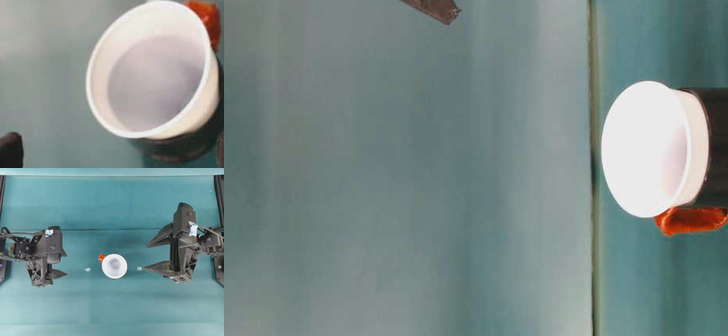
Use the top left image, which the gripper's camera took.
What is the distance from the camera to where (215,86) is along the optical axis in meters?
0.304

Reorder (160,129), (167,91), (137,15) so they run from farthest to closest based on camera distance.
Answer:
(167,91)
(137,15)
(160,129)

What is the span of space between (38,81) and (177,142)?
0.474 feet

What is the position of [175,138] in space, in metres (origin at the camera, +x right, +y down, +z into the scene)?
(0.036, 0.031, 0.304)

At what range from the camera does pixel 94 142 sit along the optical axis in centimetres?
38.4

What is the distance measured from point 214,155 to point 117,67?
0.091 metres

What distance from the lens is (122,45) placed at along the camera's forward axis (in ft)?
1.088

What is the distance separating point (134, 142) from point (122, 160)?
0.057 ft

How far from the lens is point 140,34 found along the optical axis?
1.087ft

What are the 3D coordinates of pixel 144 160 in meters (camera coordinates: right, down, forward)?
(0.022, 0.054, 0.370)

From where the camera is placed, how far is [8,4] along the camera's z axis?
0.453 m

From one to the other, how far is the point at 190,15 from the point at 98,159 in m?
0.133

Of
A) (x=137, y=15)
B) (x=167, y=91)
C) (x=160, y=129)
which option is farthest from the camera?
(x=167, y=91)

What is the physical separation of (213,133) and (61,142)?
0.377ft

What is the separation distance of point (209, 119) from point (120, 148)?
8.4cm

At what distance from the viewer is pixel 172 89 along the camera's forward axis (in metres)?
0.363

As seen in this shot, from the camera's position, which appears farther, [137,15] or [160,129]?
[137,15]

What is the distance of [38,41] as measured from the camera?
431 millimetres

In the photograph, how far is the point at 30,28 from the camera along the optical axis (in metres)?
0.438

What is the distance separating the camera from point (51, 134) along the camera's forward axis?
39.5cm

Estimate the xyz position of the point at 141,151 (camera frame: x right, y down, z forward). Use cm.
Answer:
(2.1, 4.7, 36.8)

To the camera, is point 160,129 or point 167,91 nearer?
point 160,129
